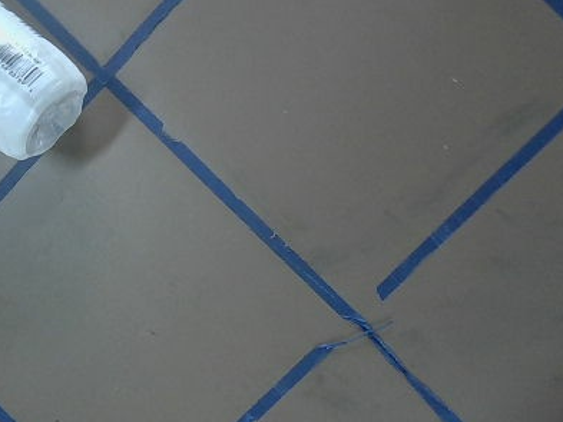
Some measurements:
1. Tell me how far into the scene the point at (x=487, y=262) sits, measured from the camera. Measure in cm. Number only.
46.0
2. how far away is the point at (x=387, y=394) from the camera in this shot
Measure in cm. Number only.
46.8
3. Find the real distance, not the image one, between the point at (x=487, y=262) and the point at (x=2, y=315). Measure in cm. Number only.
35.0
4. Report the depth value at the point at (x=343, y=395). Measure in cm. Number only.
47.0
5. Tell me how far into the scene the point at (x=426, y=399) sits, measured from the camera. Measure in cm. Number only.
46.7
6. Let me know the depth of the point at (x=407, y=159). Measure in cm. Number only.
45.9
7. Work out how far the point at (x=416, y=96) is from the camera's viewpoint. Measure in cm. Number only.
45.7
